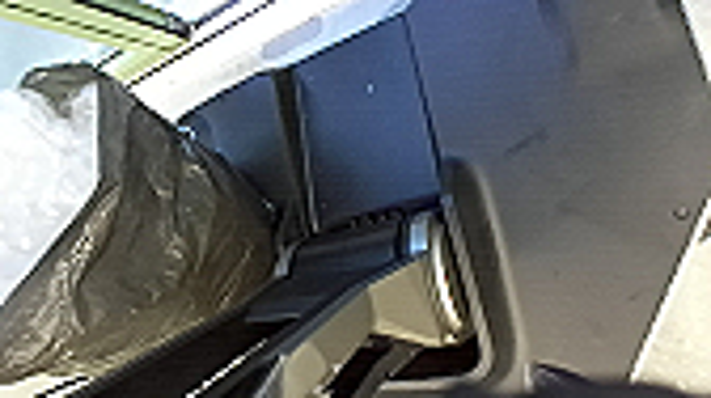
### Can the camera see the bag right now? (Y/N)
Y.

